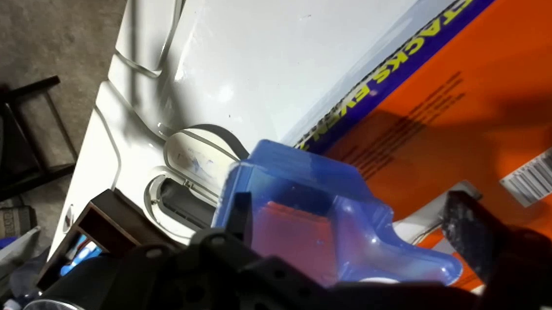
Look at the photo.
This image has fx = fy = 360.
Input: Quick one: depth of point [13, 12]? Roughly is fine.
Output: ~147 cm.
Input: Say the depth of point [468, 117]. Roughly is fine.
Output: ~17 cm.
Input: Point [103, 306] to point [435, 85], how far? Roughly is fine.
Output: ~16 cm.
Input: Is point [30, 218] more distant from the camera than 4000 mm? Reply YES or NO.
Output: NO.
